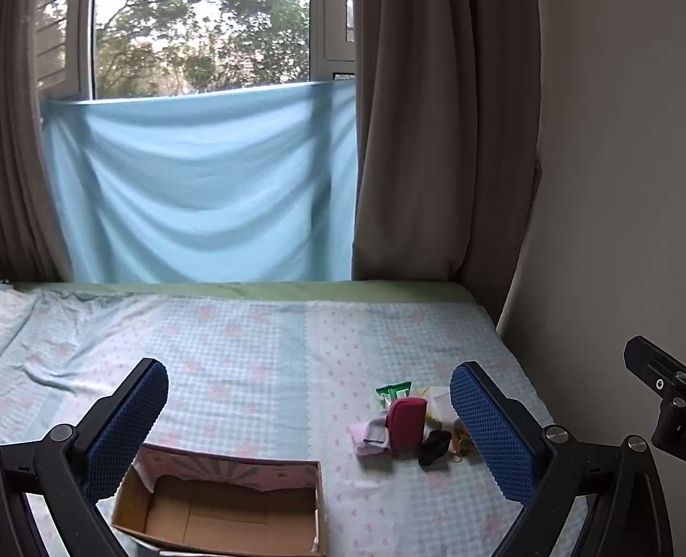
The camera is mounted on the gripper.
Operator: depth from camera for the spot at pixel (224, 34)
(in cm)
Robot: 87.3 cm.
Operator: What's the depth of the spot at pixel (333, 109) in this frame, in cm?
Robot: 103.4 cm.
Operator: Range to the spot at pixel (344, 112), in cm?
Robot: 104.0 cm.
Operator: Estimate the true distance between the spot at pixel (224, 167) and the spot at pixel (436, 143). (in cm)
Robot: 71.8 cm.
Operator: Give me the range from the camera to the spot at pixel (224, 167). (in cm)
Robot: 108.5 cm.
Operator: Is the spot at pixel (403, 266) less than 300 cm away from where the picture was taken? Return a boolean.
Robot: True
